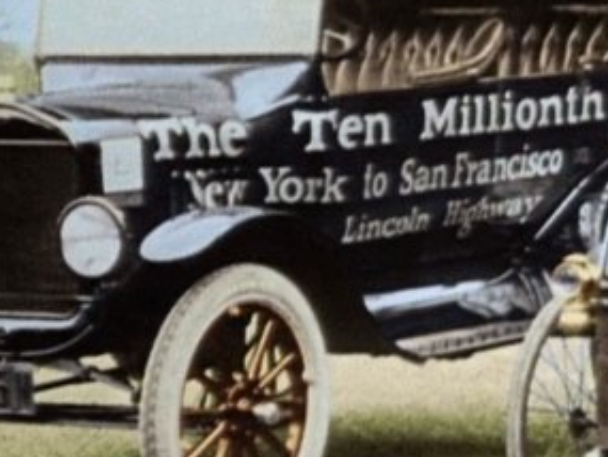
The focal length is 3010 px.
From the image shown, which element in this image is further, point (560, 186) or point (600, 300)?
point (560, 186)

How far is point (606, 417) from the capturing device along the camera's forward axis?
7.82m

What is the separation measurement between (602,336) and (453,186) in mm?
2227

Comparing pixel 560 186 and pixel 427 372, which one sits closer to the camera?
pixel 560 186

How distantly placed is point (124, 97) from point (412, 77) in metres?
1.08

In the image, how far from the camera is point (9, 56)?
40.1m

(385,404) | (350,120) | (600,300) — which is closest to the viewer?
(600,300)

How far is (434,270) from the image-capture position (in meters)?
10.1

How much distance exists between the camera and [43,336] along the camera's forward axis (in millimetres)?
8902

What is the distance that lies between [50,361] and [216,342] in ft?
1.75

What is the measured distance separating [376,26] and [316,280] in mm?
918

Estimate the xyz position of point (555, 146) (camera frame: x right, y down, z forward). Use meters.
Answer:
(0.88, -0.29, 10.53)

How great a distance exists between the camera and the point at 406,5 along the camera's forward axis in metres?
9.94

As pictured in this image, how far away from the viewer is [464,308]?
10139 millimetres

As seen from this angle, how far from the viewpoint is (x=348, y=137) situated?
955 cm

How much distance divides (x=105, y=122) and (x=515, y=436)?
1855 millimetres

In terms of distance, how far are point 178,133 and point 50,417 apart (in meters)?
0.93

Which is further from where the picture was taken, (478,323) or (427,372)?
(427,372)

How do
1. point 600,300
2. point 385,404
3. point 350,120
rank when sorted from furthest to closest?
1. point 385,404
2. point 350,120
3. point 600,300

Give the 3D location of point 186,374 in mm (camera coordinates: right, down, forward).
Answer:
(-330, 411, 8467)

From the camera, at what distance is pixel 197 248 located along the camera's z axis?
8.49m

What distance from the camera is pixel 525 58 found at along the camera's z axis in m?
10.6

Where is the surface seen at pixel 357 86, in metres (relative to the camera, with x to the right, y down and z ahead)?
(0.17, -0.46, 9.71)
